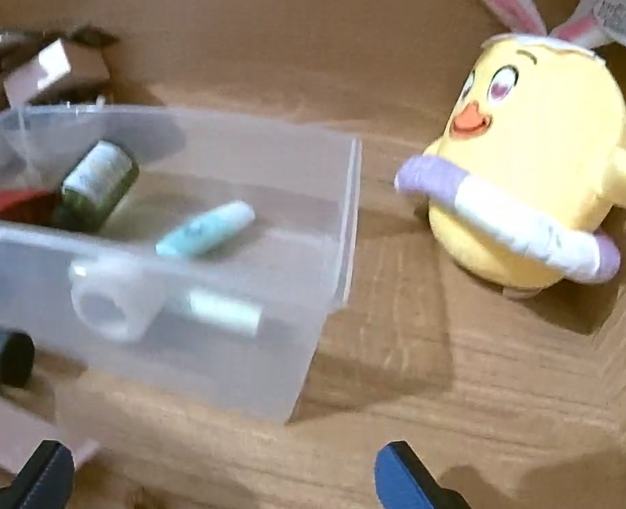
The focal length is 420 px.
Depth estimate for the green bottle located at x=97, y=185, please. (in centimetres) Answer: About 21.9 centimetres.
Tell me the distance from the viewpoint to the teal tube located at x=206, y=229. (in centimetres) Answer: About 24.5 centimetres.
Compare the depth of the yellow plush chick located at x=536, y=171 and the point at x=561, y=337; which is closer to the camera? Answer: The yellow plush chick located at x=536, y=171.
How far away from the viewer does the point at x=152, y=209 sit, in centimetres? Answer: About 28.6 centimetres.
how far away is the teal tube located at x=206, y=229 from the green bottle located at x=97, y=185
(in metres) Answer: About 0.070 metres.
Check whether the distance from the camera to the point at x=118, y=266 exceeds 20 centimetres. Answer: No.
